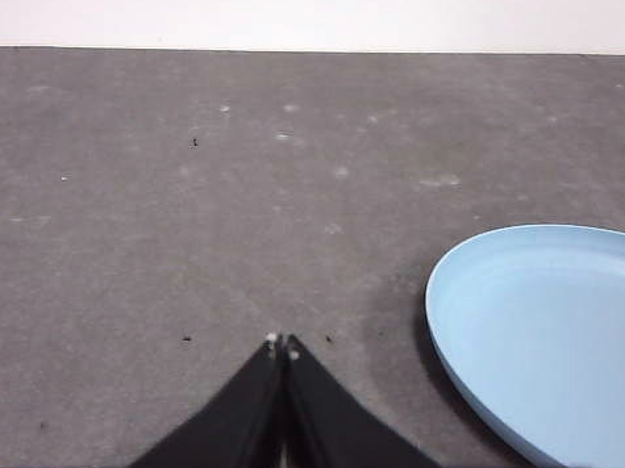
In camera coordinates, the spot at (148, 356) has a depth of 29 cm.
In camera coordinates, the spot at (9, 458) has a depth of 24 cm.
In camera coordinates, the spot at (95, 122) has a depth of 53 cm.
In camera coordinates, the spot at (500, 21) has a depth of 78 cm.
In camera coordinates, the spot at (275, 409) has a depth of 11 cm.
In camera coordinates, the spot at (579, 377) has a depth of 30 cm.
